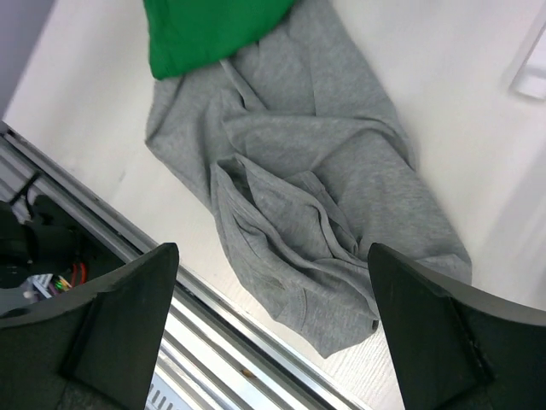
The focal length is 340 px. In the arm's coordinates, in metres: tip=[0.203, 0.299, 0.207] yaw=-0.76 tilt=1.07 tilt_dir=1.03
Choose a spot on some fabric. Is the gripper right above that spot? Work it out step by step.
Fabric: at (192, 33)
Spot straight below the gripper: (339, 256)
Error right in the image ≈ -0.145 m
Error up in the image ≈ 0.239 m
Image right, in the arm's axes = (cos(yaw), sin(yaw)) = (cos(-0.76), sin(-0.76)) = (0.725, -0.689)
Image up, in the arm's axes = (-sin(yaw), cos(yaw)) = (0.689, 0.725)
Move = error right × image right + error up × image up = -0.145 × (0.725, -0.689) + 0.239 × (0.689, 0.725) = (0.060, 0.273) m
Target = tip + move = (0.203, 0.299) + (0.060, 0.273) = (0.263, 0.572) m
Length of the move = √(0.060² + 0.273²) = 0.280 m
Lined up (within 0.02 m)? 0.280 ≥ 0.02, so no
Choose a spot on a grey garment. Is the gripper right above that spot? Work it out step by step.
Grey garment: at (283, 134)
Spot straight below the gripper: (339, 256)
Error right in the image ≈ -0.055 m
Error up in the image ≈ 0.122 m
Image right, in the arm's axes = (cos(yaw), sin(yaw)) = (cos(-0.76), sin(-0.76)) = (0.725, -0.689)
Image up, in the arm's axes = (-sin(yaw), cos(yaw)) = (0.689, 0.725)
Move = error right × image right + error up × image up = -0.055 × (0.725, -0.689) + 0.122 × (0.689, 0.725) = (0.044, 0.126) m
Target = tip + move = (0.203, 0.299) + (0.044, 0.126) = (0.247, 0.425) m
Length of the move = √(0.044² + 0.126²) = 0.133 m
Lined up (within 0.02 m)? 0.133 ≥ 0.02, so no
